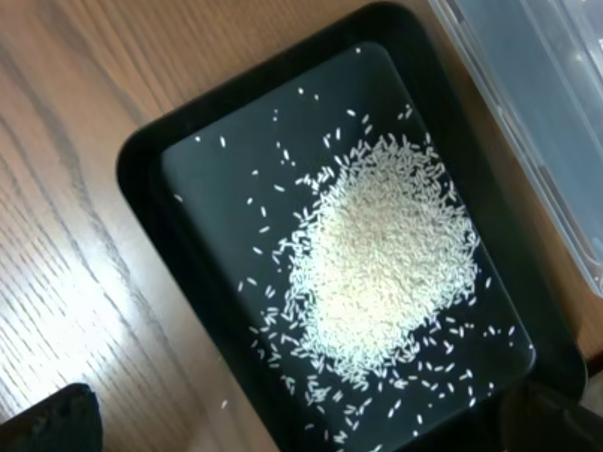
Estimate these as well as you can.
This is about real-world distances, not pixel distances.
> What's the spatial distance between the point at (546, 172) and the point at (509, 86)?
~6.2 centimetres
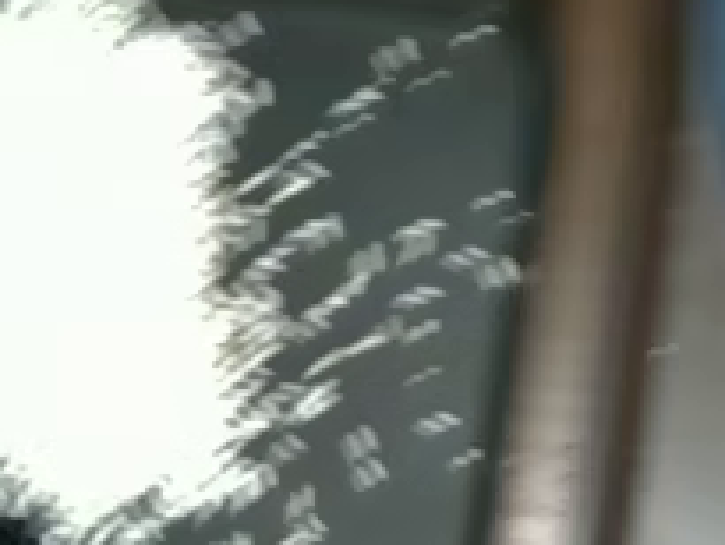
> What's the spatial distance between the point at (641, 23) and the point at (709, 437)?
~9.5 centimetres
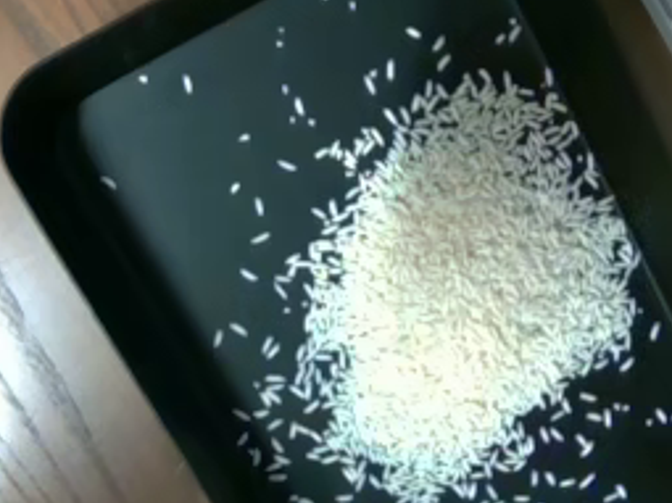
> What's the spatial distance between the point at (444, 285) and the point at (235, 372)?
~8.2 centimetres
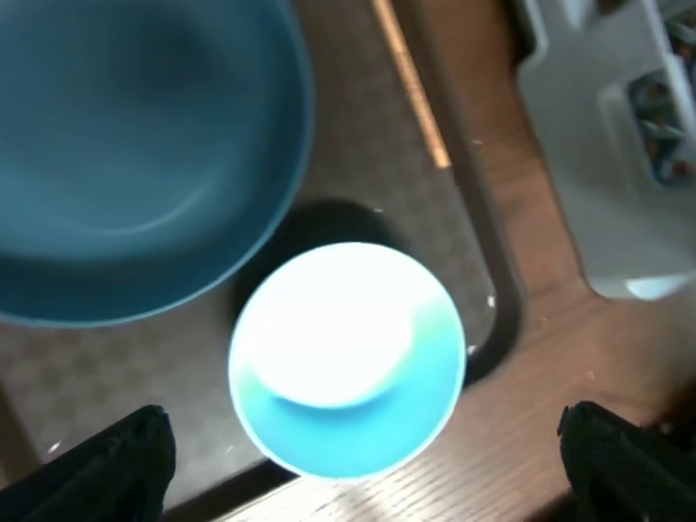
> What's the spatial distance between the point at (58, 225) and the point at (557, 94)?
~28.7 centimetres
